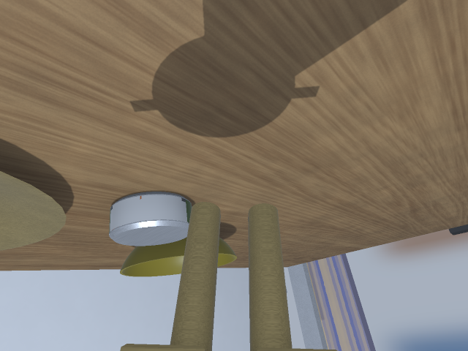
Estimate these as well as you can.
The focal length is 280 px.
> What distance is the bowl at 166,263 from the robot's fingertips (m)? Number only.
0.400
> Distance, please: fingertips to the can at 150,219. Measure in m. Number only.
0.160
> My fingers vs the spot at 461,140: how far apart, left to right (m)?
right: 0.221
> Which do the jaws come closer to, the spot at 72,220 or the spot at 186,118?
spot at 186,118
> Along the line the hand is pointing, how far ahead of the fingertips does the spot at 461,140 lie (m)? Number only.
0.148
